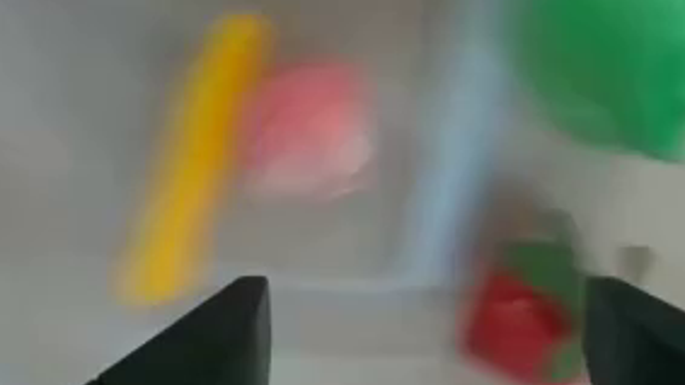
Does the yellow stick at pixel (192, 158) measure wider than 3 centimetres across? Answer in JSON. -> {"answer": false}
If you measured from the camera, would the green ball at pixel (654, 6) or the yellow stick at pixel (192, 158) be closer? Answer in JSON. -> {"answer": "green ball"}
